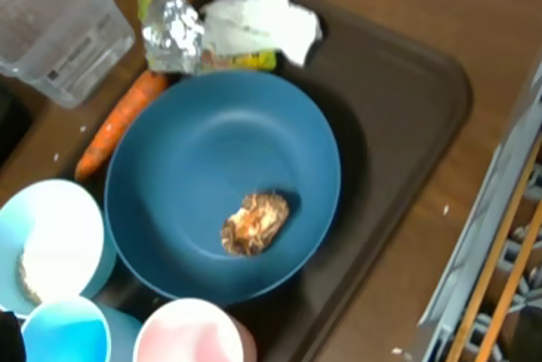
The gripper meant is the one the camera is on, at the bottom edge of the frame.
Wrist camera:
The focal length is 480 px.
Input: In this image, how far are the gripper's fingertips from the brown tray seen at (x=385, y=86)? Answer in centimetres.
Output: 38.3 cm
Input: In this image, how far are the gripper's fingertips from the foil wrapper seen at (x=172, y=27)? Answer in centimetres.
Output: 43.5 cm
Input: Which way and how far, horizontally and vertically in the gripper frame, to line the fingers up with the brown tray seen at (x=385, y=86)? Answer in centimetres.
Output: right: 10.6 cm and down: 4.0 cm
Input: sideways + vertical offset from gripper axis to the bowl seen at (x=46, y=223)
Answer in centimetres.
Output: left: 21.0 cm and down: 15.8 cm
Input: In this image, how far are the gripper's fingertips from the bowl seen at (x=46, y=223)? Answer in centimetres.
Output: 41.3 cm
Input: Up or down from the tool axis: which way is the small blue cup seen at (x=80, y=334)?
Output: down
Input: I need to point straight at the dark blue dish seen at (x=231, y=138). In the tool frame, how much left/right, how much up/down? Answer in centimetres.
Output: left: 3.6 cm and down: 8.7 cm
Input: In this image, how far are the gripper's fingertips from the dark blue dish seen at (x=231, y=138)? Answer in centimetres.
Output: 36.8 cm
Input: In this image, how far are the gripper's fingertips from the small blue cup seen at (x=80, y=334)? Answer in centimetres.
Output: 34.3 cm
